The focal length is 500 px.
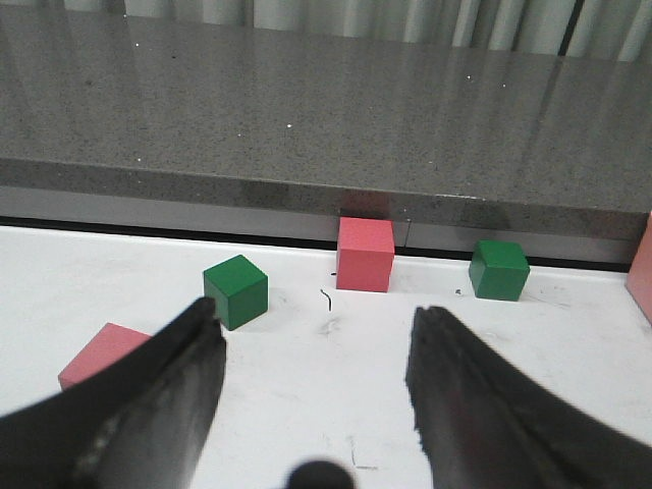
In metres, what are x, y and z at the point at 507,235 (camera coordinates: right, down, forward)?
(0.218, 0.017, 0.604)

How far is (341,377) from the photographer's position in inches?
18.38

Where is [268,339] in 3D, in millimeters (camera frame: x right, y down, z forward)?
(-58, 117, 499)

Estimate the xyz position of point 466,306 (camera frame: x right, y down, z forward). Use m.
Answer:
(0.156, 0.094, 0.561)

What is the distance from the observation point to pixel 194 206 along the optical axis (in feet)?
1.962

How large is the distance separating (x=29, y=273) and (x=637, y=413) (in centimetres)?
62.8

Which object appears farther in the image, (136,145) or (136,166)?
(136,145)

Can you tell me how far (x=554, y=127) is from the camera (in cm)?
75.8

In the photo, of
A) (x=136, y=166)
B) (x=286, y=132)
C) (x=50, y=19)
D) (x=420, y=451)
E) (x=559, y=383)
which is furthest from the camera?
(x=50, y=19)

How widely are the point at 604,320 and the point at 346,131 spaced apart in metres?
0.387

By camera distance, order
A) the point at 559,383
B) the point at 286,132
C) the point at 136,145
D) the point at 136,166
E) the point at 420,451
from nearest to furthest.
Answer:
the point at 420,451 → the point at 559,383 → the point at 136,166 → the point at 136,145 → the point at 286,132

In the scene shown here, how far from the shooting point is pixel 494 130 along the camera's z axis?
733 mm

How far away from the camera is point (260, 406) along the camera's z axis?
43.4 cm

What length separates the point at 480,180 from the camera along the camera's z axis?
60.6cm

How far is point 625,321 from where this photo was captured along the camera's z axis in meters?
0.558

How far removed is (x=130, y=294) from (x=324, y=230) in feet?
0.754

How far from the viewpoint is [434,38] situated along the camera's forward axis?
111.3 cm

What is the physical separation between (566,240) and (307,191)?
0.318 m

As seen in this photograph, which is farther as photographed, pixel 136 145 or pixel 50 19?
pixel 50 19

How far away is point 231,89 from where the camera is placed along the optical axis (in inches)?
30.94

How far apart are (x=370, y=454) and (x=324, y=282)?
0.210m

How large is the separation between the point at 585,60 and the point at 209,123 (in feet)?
2.764

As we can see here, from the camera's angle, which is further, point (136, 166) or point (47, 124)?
point (47, 124)
